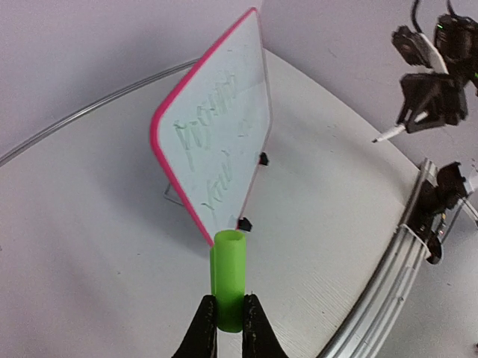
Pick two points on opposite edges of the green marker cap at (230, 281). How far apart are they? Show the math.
Actual size: about 1.3 cm
Edge pixels: (210, 281), (245, 281)
Size in pixels = 245 - 210 = 35 px
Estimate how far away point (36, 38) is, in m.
0.36
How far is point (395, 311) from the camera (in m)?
0.38
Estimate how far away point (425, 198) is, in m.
0.52
